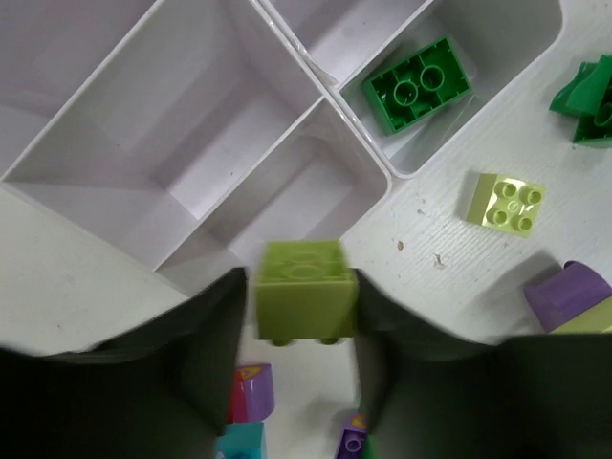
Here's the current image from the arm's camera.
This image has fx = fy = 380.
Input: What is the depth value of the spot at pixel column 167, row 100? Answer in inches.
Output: The camera is 6.3 inches from the spot at pixel column 167, row 100.
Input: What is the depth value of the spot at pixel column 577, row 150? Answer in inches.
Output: The camera is 9.2 inches from the spot at pixel column 577, row 150.
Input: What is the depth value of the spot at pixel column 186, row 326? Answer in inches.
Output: The camera is 3.5 inches from the spot at pixel column 186, row 326.
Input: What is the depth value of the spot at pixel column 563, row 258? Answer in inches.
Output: The camera is 9.6 inches from the spot at pixel column 563, row 258.
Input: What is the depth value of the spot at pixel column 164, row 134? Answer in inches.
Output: The camera is 7.6 inches from the spot at pixel column 164, row 134.
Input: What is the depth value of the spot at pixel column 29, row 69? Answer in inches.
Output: The camera is 7.0 inches from the spot at pixel column 29, row 69.
